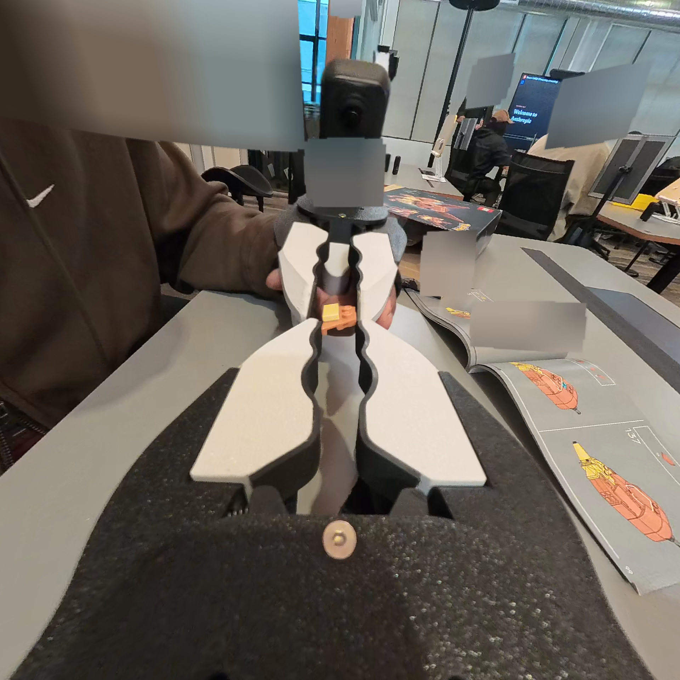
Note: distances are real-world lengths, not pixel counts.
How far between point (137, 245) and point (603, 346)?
0.56m

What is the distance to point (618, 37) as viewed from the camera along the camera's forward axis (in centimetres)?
452.6

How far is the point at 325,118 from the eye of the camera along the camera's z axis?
19.3 centimetres

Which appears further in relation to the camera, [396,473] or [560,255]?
[560,255]

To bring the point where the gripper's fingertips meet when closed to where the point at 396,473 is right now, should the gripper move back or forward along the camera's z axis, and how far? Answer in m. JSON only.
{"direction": "back", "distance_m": 0.078}

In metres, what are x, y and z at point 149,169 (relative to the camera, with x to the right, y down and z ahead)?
(-0.202, -0.180, 0.302)

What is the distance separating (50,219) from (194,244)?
16.5 cm

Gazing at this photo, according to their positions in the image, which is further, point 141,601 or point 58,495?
point 58,495

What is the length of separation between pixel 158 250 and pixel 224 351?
18.5 cm

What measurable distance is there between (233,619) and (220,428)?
40 millimetres

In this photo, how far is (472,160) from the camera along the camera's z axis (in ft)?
11.02

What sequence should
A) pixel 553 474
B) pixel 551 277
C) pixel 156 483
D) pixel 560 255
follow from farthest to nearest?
pixel 560 255
pixel 551 277
pixel 553 474
pixel 156 483

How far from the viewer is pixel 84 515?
0.541 feet

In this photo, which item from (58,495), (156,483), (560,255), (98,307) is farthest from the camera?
(560,255)

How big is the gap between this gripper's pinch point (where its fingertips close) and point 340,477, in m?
0.12

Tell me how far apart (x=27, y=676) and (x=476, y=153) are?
428.6 cm

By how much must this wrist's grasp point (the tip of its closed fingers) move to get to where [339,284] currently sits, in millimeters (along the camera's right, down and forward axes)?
(0, -36, 85)

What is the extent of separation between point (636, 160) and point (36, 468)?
2.43m

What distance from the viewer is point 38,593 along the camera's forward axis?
0.453 ft

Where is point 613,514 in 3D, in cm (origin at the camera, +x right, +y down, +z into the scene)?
(18.9, 12.0, 19.7)

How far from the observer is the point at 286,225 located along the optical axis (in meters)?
0.20

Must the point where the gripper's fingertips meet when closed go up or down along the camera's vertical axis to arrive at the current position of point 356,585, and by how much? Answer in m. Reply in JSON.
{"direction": "down", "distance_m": 0.047}

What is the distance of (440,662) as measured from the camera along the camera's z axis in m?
0.04

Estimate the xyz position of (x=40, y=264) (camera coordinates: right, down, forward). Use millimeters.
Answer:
(-204, -52, 195)

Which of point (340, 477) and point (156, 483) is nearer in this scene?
point (156, 483)

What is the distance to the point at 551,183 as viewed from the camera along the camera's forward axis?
5.778ft

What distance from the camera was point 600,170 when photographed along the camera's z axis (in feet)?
5.50
